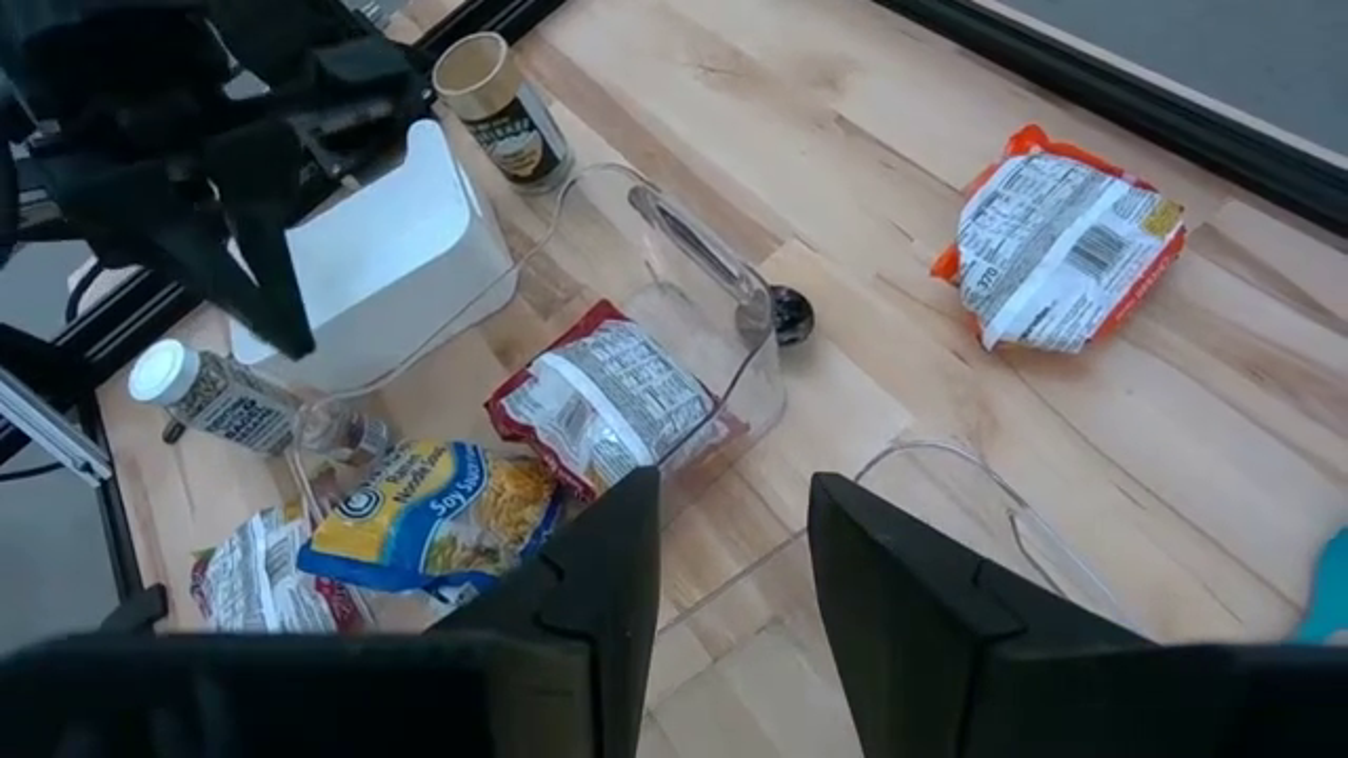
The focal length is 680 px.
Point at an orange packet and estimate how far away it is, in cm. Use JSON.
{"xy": [1068, 241], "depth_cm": 36.7}
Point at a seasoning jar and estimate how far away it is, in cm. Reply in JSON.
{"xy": [199, 382], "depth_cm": 45.6}
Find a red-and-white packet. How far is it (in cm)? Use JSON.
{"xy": [605, 403], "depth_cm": 39.7}
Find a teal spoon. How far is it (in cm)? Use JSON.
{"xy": [1313, 628], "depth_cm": 29.9}
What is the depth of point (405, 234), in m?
0.479
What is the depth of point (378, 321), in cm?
47.6
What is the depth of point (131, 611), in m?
0.500
